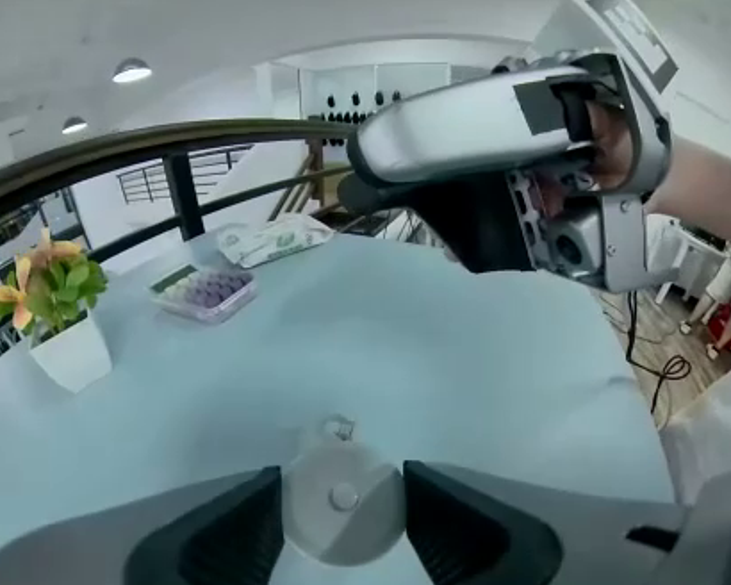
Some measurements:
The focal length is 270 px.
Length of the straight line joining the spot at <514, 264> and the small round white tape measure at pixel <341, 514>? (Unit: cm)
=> 16.7 centimeters
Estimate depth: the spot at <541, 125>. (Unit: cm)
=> 7.8 centimeters
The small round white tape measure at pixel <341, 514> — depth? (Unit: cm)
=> 7.7 centimeters
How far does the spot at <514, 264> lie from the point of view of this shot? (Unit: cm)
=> 16.4 centimeters
